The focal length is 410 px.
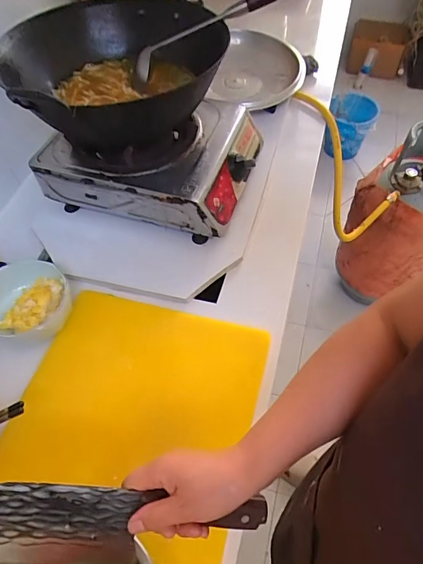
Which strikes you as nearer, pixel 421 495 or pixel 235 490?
pixel 421 495

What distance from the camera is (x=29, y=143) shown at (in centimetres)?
82.7

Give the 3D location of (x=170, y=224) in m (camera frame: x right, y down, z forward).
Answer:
(-0.074, -0.103, 0.743)

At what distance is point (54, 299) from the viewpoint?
2.205ft

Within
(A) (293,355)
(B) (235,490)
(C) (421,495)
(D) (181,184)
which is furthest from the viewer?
(A) (293,355)

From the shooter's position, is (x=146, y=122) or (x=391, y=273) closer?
(x=146, y=122)

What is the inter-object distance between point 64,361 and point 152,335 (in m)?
0.14

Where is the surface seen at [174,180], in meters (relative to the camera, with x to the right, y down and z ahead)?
(-0.062, -0.170, 0.691)

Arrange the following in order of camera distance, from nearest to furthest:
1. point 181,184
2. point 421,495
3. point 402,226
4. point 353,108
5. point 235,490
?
point 421,495 → point 235,490 → point 181,184 → point 402,226 → point 353,108

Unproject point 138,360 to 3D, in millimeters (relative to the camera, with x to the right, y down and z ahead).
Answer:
(-112, 121, 635)

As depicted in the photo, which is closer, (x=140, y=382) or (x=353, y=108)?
(x=140, y=382)

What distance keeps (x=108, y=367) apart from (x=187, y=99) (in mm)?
416

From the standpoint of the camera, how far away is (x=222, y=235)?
722 mm

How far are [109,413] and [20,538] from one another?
9.15 inches

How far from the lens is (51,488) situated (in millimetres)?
359

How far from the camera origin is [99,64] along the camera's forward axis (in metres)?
0.78

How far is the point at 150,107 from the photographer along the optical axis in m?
0.57

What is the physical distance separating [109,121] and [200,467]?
1.518ft

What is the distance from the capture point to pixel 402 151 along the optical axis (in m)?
1.23

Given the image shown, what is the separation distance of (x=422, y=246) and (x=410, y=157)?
27.8 centimetres

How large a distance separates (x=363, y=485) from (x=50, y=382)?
0.46 meters

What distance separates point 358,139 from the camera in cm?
206.8

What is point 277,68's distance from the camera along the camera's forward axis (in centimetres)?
101.9
